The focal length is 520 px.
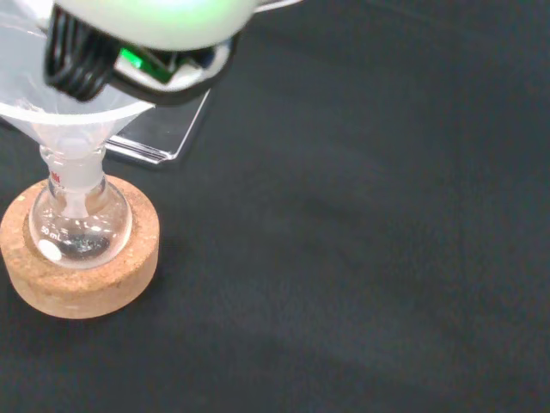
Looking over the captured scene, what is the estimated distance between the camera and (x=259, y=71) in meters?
0.43

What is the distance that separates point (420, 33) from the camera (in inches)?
20.91

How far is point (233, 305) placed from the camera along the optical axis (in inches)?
11.59

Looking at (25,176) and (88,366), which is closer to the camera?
(88,366)

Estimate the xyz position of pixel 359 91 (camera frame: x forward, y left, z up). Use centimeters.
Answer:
(44.8, -7.0, 9.9)

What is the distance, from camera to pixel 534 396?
30.1 centimetres

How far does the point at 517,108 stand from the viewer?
0.48 metres

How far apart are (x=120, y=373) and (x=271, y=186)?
0.16m

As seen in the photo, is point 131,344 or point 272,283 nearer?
point 131,344

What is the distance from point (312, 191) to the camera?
36.3 centimetres

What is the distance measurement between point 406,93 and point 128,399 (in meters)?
0.34

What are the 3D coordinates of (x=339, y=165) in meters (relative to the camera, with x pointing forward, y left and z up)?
(0.385, -0.045, 0.031)

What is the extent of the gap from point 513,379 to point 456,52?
336 millimetres

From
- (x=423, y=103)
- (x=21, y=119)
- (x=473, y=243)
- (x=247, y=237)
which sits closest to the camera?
(x=21, y=119)

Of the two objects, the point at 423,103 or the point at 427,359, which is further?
the point at 423,103

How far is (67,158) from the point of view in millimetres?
216

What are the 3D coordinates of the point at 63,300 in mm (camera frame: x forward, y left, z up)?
(255, 103, -45)

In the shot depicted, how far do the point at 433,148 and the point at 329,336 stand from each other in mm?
198

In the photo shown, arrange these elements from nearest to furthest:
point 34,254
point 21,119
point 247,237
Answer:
point 21,119 < point 34,254 < point 247,237

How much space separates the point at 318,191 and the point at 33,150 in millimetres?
185

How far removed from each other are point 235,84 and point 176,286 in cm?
19.0

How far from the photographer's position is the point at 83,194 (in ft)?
0.78

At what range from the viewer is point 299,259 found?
324 millimetres
